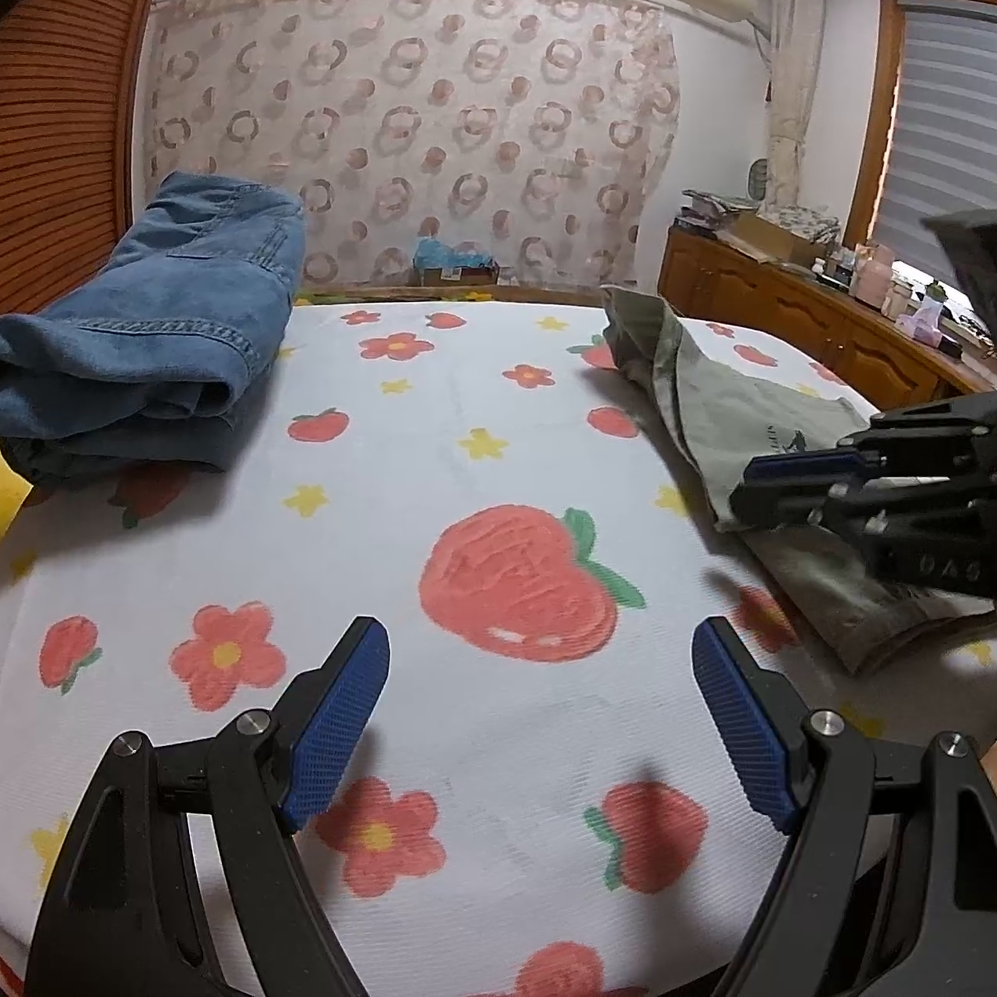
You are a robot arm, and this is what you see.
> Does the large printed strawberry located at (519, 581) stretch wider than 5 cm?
Yes.
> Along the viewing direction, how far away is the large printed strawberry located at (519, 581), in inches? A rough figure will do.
7 in.
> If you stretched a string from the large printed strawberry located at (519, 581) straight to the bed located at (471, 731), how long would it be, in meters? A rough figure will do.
0.06 m.
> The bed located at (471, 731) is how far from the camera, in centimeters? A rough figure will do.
13 cm.
